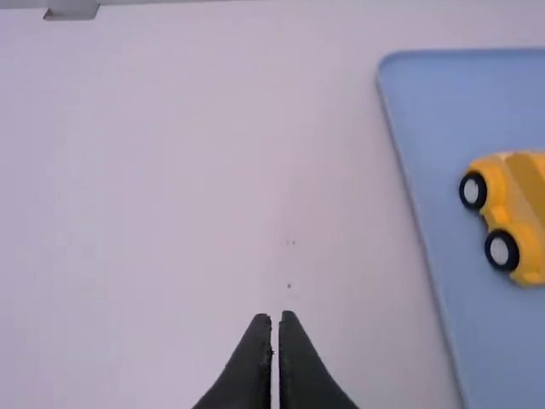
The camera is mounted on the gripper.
In the real scene, the spot at pixel column 346, row 68 and the spot at pixel column 344, row 371 are separated by 29.3 centimeters, point to point.
In the real scene, the spot at pixel column 168, row 228 and the spot at pixel column 206, row 344 are separated by 9.3 centimeters, point to point.
In the real scene, the spot at pixel column 236, row 355 and the spot at pixel column 189, row 274 are separated by 17.9 centimeters, point to point.
Relative to the camera, the spot at pixel column 344, row 371 sits at a depth of 20.5 centimeters.
The nearer to the camera, of the spot at pixel column 346, row 68 and the spot at pixel column 236, row 355, is the spot at pixel column 236, row 355.
Between the spot at pixel column 206, row 344 and the spot at pixel column 182, row 22, the one closer to the camera is the spot at pixel column 206, row 344.
From the lens, the spot at pixel column 168, row 228 is about 25.8 centimeters away.
